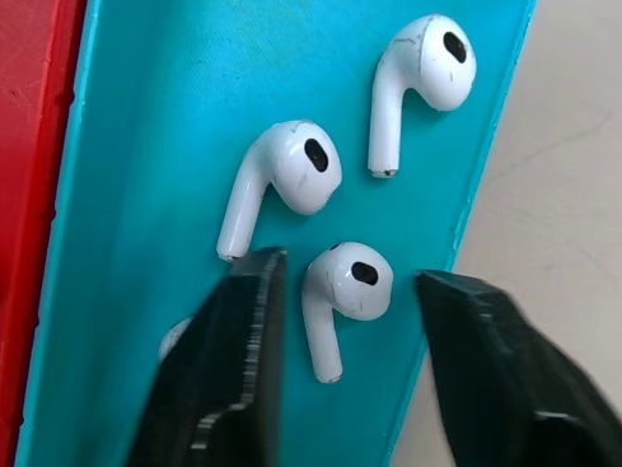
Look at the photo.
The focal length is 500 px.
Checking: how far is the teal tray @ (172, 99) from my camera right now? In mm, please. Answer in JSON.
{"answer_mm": 102}

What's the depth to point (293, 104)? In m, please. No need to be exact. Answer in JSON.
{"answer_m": 0.11}

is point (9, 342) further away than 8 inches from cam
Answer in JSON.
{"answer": false}

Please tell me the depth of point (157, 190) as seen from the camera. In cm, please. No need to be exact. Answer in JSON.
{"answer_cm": 10}

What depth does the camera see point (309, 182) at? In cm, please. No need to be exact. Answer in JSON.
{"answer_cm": 10}

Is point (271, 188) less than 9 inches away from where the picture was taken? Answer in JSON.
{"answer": true}

